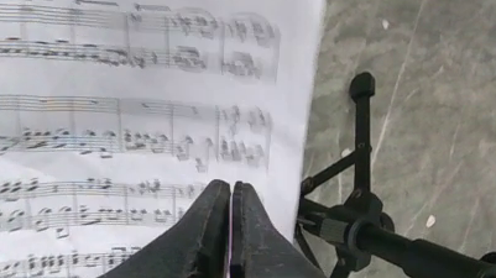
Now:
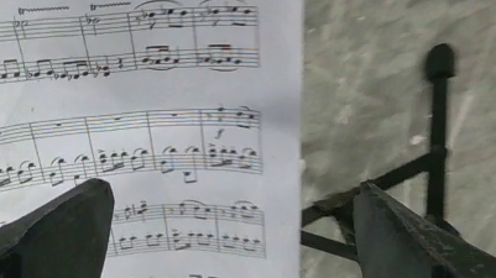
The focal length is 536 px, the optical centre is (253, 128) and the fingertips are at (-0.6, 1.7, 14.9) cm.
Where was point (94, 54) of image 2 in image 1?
[133, 47]
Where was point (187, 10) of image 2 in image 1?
[217, 20]
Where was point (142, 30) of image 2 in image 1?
[177, 32]
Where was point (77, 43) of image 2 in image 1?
[120, 35]
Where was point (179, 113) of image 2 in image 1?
[199, 107]
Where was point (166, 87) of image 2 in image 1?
[190, 83]
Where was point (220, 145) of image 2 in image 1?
[232, 140]
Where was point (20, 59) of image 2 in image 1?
[71, 41]
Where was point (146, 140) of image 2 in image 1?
[167, 127]
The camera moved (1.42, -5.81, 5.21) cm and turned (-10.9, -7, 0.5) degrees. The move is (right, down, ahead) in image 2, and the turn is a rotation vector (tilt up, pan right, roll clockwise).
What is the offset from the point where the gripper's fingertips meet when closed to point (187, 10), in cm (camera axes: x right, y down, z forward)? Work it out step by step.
Same point in image 1: (217, 20)
Lens distortion: small
Corrected for the turn = (217, 20) rotated by (10.9, 7, -0.5) degrees = (281, -92)
Shift in y = -92 − 10 = -102 px
Pixels from centre = -92 − 128 = -220 px
Depth = (focal length × move down − pixels from centre × move ahead) ÷ shift = (536 × (-5.81) − (-220) × 5.21) ÷ (-102) = (-3114.16 − (-1146.2)) ÷ (-102) = -1967.96 ÷ (-102) = 19.3 cm
Right of the camera = (x − centre x) × depth ÷ focal length = (187 − 253) × 19.3 ÷ 536 = -2.4 cm
Down from the camera = (y − centre y) × depth ÷ focal length = (10 − 128) × 19.3 ÷ 536 = -4.2 cm
Offset = (right, down, depth) − fingertips = (-2.4, -4.2, 19.3) − (-0.6, 1.7, 14.9) = (-1.8, -5.9, 4.4) cm
Would closing now pinch that exact spot? no
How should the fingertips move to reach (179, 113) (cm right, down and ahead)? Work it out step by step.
Same point in image 1: (199, 107)
Lens distortion: small
Corrected for the turn = (199, 107) rotated by (10.9, 7, -0.5) degrees = (264, 3)
Shift in y = 3 − 113 = -110 px
Pixels from centre = 3 − 128 = -125 px
Depth = (focal length × move down − pixels from centre × move ahead) ÷ shift = (536 × (-5.81) − (-125) × 5.21) ÷ (-110) = (-3114.16 − (-651.25)) ÷ (-110) = -2462.91 ÷ (-110) = 22.4 cm
Right of the camera = (x − centre x) × depth ÷ focal length = (179 − 253) × 22.4 ÷ 536 = -3.1 cm
Down from the camera = (y − centre y) × depth ÷ focal length = (113 − 128) × 22.4 ÷ 536 = -0.6 cm
Offset = (right, down, depth) − fingertips = (-3.1, -0.6, 22.4) − (-0.6, 1.7, 14.9) = (-2.5, -2.3, 7.5) cm
Would closing now pinch that exact spot? no
